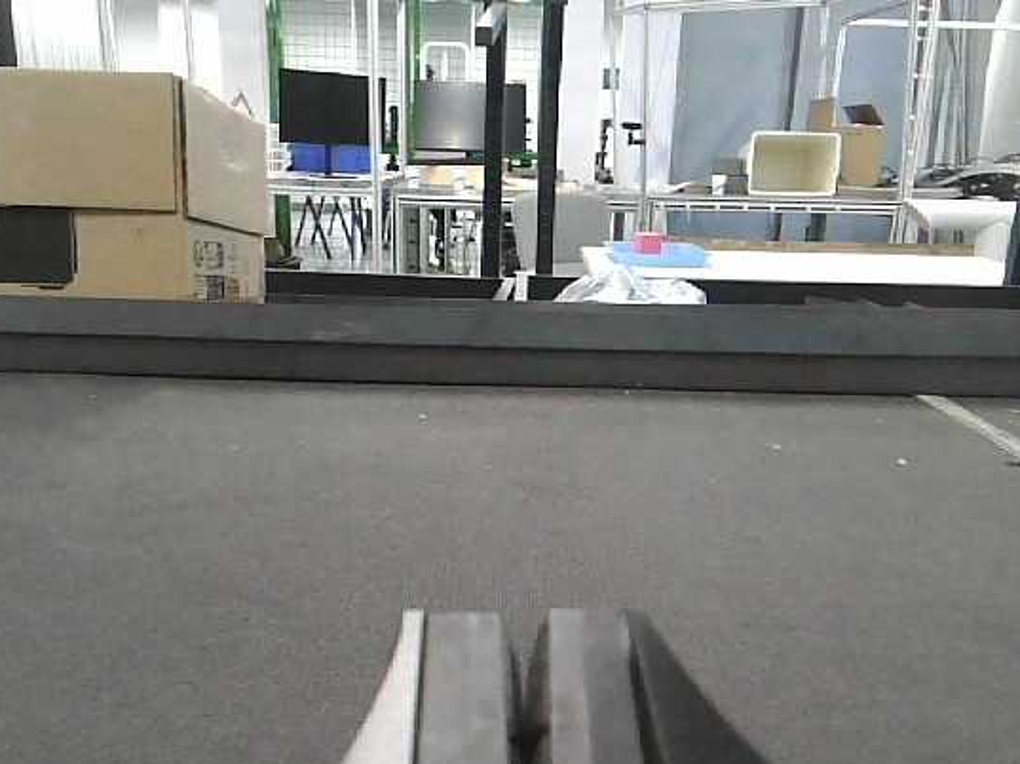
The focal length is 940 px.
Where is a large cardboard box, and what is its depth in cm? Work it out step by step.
Pixel: (107, 185)
Edges: (87, 295), (94, 73)
Size in pixels = √((94 - 87)² + (295 - 73)²) = 222 px
Physical size ≈ 20.9 cm
Depth = focal length × physical size / size in pixels = 940 × 20.9 / 222 = 88.5 cm
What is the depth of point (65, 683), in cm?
42.0
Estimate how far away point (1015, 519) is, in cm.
62.6
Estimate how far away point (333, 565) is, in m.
0.540
